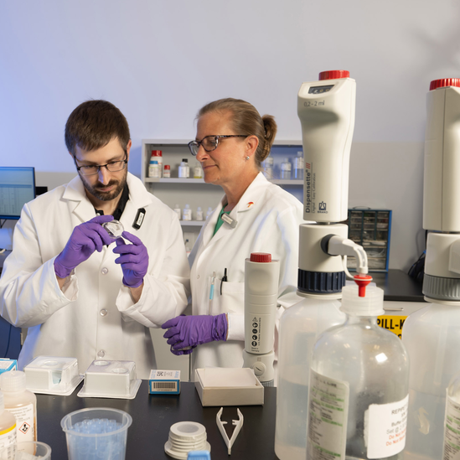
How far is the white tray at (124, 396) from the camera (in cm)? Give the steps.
Opposite edges: (77, 395), (139, 387)
Real size: about 14.0 cm
Size in the image = sqrt((139 - 77)^2 + (395 - 387)^2) = 63 px
Focal length: about 470 px
Depth = focal length * real size / size in the image = 470 * 14.0 / 63 = 104.4 cm
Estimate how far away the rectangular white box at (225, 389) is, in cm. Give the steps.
Opposite edges: (195, 387), (264, 387)
Real size: about 14.5 cm
Size in the image = 264 - 195 = 69 px
Depth = focal length * real size / size in the image = 470 * 14.5 / 69 = 98.8 cm
